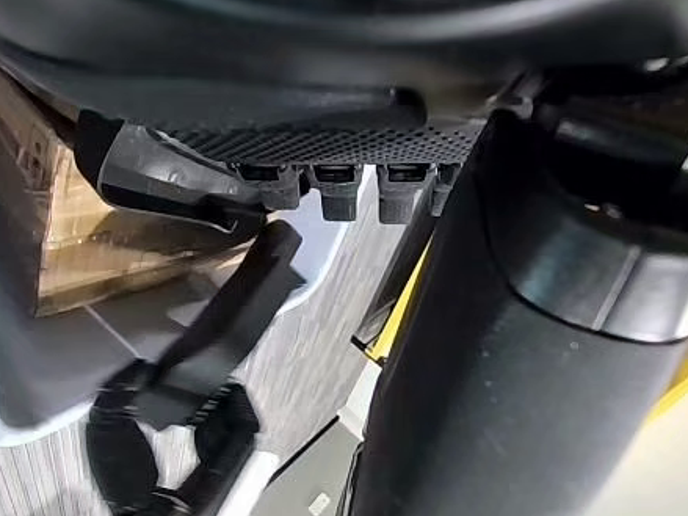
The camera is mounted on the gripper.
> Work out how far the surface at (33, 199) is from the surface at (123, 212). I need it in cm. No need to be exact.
Close to 7cm.
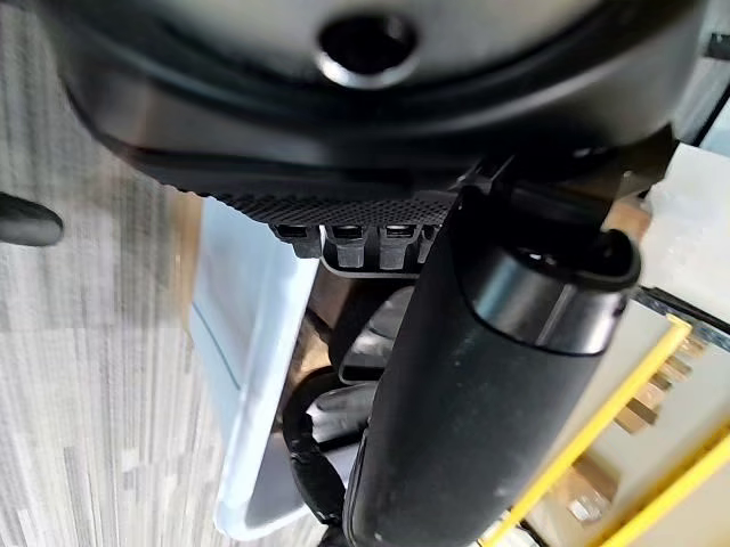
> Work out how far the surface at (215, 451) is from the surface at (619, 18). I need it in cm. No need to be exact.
Close to 115cm.
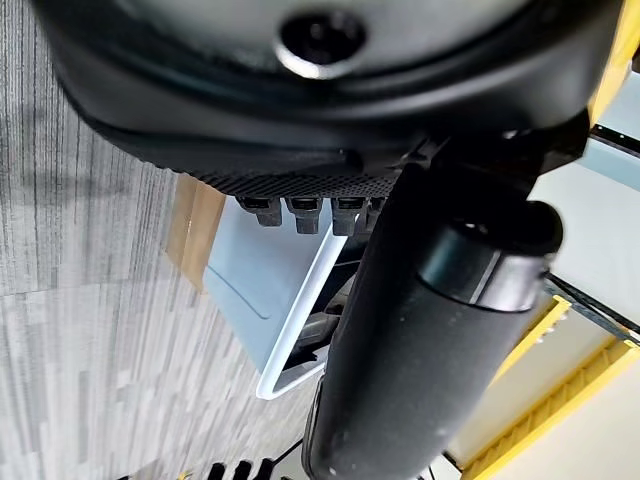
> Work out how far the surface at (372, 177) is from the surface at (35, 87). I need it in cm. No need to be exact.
Close to 64cm.
